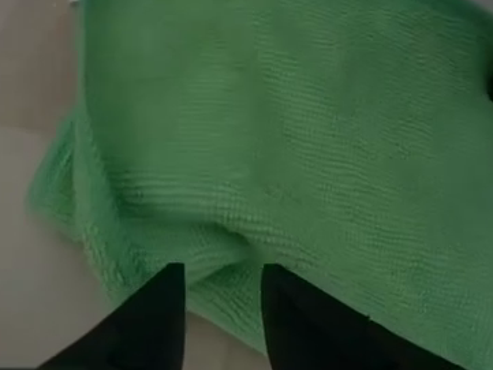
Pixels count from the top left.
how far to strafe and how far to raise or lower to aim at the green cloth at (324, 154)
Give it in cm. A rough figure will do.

Right: 4 cm / up: 2 cm.

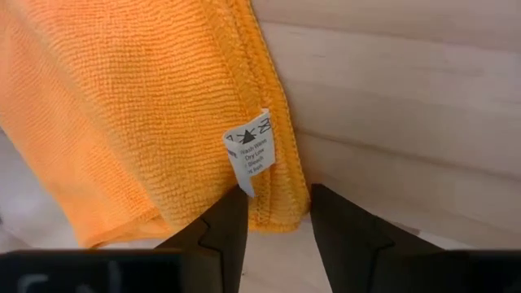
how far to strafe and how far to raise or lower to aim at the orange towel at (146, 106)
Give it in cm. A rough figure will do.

Left: 6 cm / up: 3 cm.

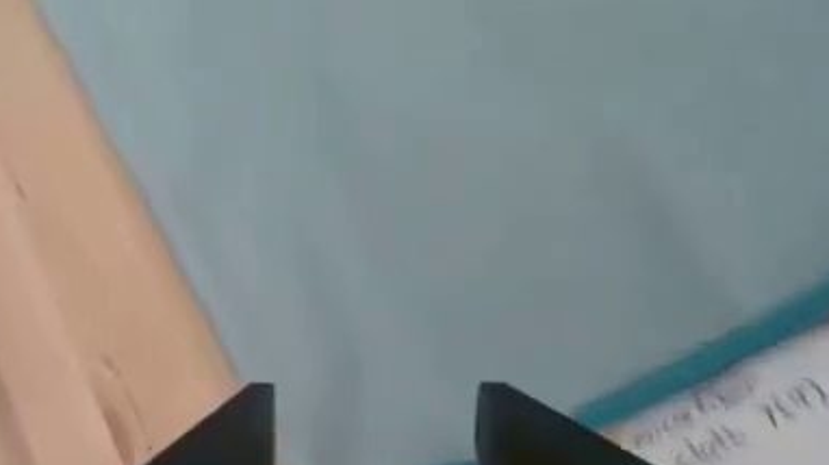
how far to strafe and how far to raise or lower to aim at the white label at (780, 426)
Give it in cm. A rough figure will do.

Right: 8 cm / down: 2 cm.

